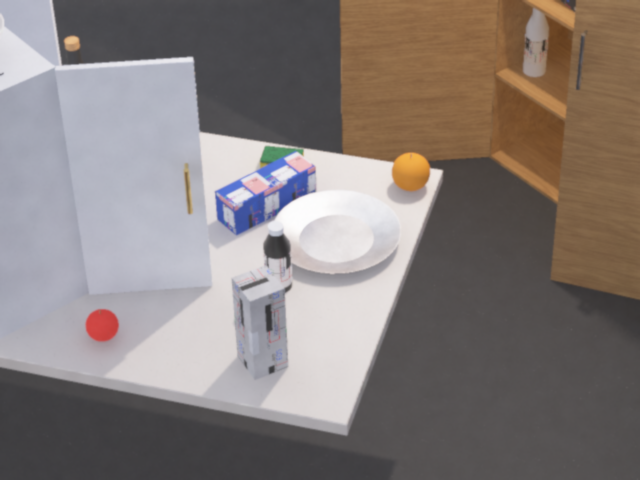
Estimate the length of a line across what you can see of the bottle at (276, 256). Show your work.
Real span ≈ 5.0 cm
Edges: (264, 257), (290, 256)
Span in the image = sqrt((290 - 264)^2 + (257 - 256)^2) = 26 px
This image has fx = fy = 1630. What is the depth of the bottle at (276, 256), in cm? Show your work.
Distance = focal length * real span / span in the image = 1630 * 5.0 / 26 = 313.5 cm
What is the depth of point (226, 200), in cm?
330.4
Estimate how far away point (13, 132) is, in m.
2.884
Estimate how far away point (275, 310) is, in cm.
293.6
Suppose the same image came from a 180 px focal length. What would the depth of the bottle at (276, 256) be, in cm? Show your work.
Distance = focal length * real span / span in the image = 180 * 5.0 / 26 = 34.6 cm
